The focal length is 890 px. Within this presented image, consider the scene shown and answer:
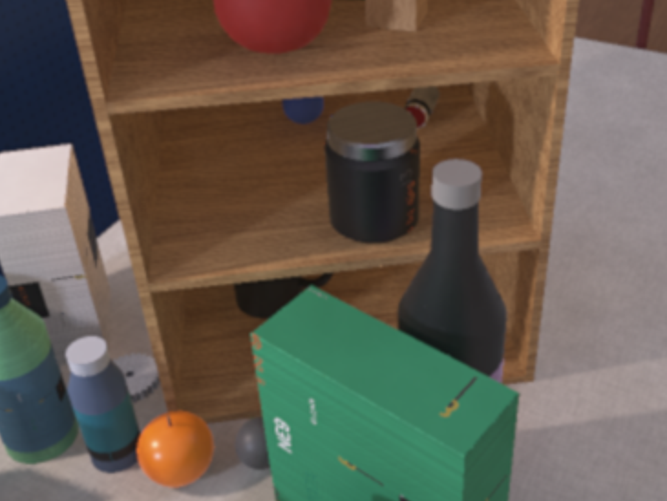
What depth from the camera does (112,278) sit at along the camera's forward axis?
95.8cm

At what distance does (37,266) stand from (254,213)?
0.196 meters

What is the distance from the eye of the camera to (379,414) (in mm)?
530

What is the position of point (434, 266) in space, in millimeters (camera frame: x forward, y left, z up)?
(578, -66, -10)

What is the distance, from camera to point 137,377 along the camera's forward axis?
0.828 m

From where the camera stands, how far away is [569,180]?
41.60 inches

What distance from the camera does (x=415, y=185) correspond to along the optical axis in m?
0.694

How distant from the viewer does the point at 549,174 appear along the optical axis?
66.5 centimetres

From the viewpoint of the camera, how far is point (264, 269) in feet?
2.283

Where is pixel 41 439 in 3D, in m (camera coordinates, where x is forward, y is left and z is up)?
(0.756, 0.240, -0.155)

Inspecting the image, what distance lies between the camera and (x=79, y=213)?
0.822 meters

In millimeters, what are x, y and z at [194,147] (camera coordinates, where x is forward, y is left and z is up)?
(843, 130, 97)

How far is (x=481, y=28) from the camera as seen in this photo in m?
0.659
